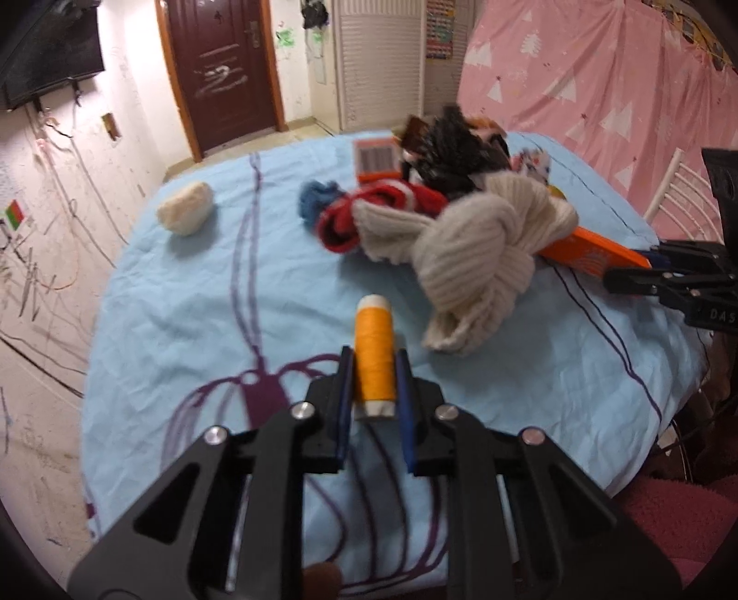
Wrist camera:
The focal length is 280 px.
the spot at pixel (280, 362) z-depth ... 134 mm
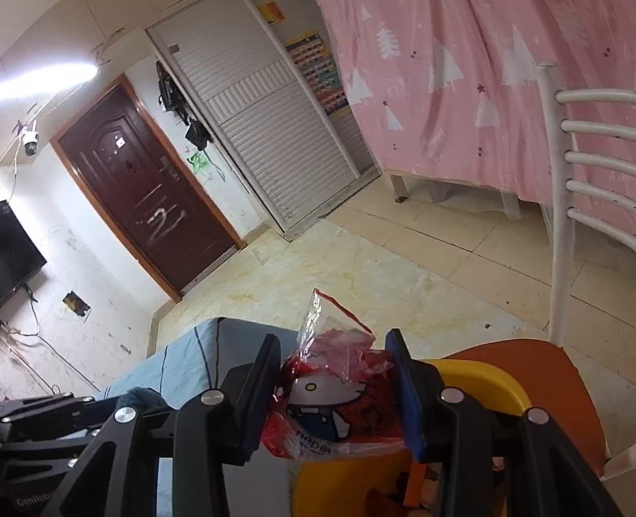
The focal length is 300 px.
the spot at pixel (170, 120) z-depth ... 2128 mm
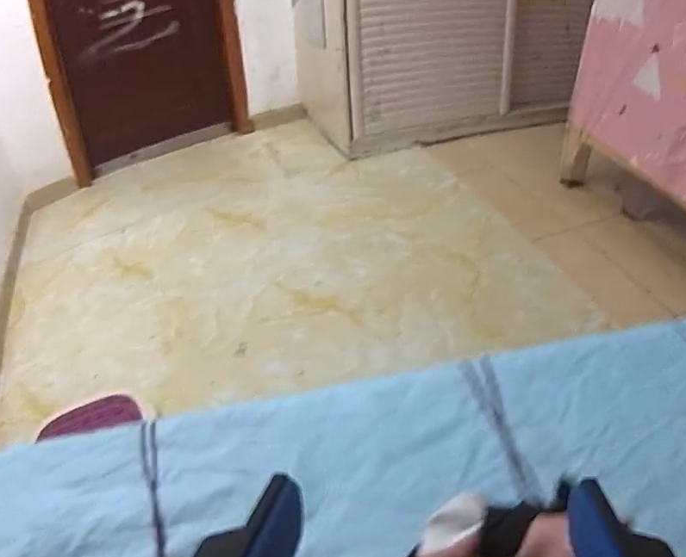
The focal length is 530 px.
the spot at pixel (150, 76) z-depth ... 2241 mm
